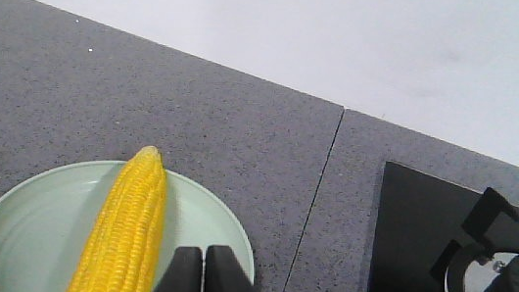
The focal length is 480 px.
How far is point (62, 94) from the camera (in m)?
0.532
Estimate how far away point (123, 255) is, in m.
0.306
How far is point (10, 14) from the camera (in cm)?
66.3
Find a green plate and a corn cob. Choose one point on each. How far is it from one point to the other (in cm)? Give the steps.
Green plate: at (25, 244), depth ≈ 35.0 cm
Corn cob: at (109, 289), depth ≈ 28.6 cm
Offset across the image ≈ 7.5 cm
Depth offset = 35.0 − 28.6 = 6.4 cm
Total distance = √(offset across the image² + depth offset²) = √(7.5² + 6.4²) = 9.9 cm
